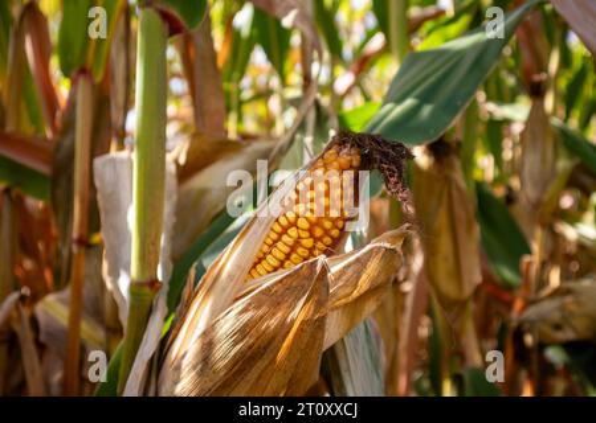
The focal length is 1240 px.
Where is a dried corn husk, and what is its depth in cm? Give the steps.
Pixel: (282, 324)
Opposite edges: (160, 393), (407, 234)
Apparent size = sqrt((407 - 160)^2 + (393 - 234)^2) = 294 px
Actual size: about 19.9 cm
Distance from the camera = focal length * actual size / apparent size = 1240 * 19.9 / 294 = 83.9 cm
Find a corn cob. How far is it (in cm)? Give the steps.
Pixel: (311, 213)
Opposite edges: (252, 278), (358, 148)
Apparent size = sqrt((358 - 252)^2 + (278 - 148)^2) = 168 px
Actual size: about 11.3 cm
Distance from the camera = focal length * actual size / apparent size = 1240 * 11.3 / 168 = 83.4 cm
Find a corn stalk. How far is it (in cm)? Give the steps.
Pixel: (147, 183)
Opposite edges: (121, 391), (155, 13)
Apparent size = sqrt((155 - 121)^2 + (391 - 13)^2) = 380 px
Actual size: about 25.9 cm
Distance from the camera = focal length * actual size / apparent size = 1240 * 25.9 / 380 = 84.5 cm
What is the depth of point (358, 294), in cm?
86.0
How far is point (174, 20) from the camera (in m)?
0.869
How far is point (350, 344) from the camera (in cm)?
95.4
